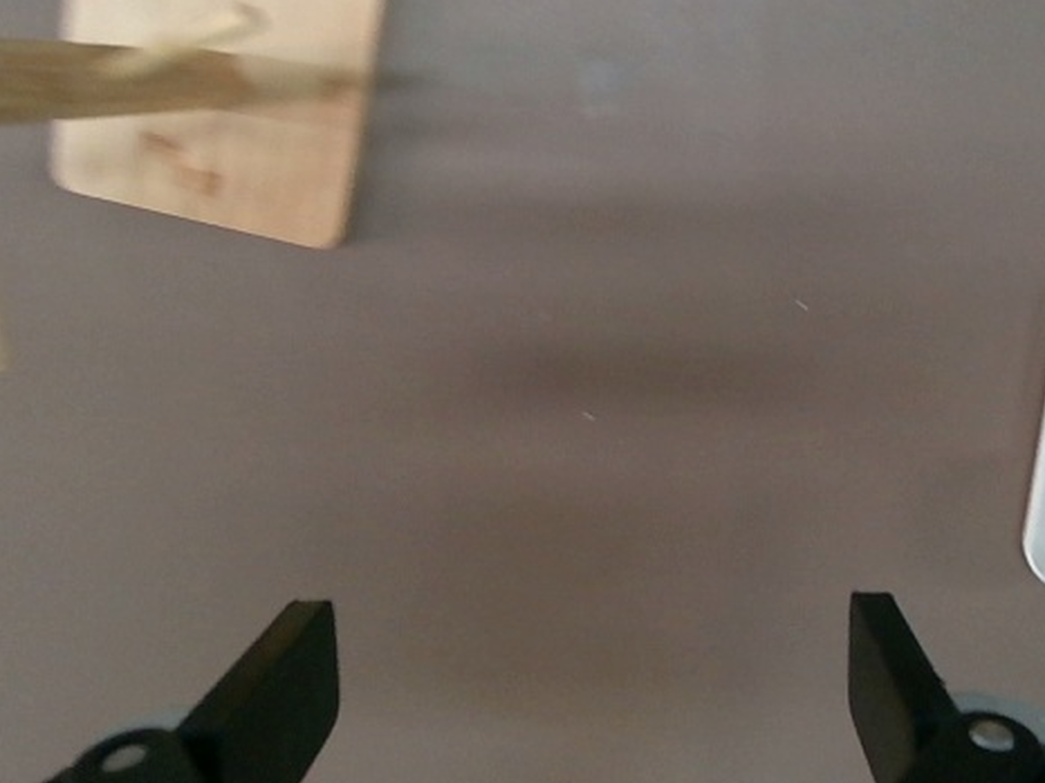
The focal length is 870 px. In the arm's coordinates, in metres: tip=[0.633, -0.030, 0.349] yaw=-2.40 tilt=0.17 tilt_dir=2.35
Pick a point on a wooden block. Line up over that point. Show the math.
Wooden block: pixel (265, 167)
Spot straight below the gripper: (629, 242)
Error right in the picture ≈ -0.204 m
Error up in the picture ≈ 0.050 m
Picture right, in the arm's axes = (cos(yaw), sin(yaw)) = (cos(-2.40), sin(-2.40)) = (-0.737, -0.675)
Picture up, in the arm's axes = (-sin(yaw), cos(yaw)) = (0.675, -0.737)
Move = error right × picture right + error up × picture up = -0.204 × (-0.737, -0.675) + 0.050 × (0.675, -0.737) = (0.184, 0.101) m
Target = tip + move = (0.633, -0.030) + (0.184, 0.101) = (0.817, 0.071) m
Length of the move = √(0.184² + 0.101²) = 0.210 m
Lined up to begin with (within 0.02 m)? 0.210 ≥ 0.02, so no
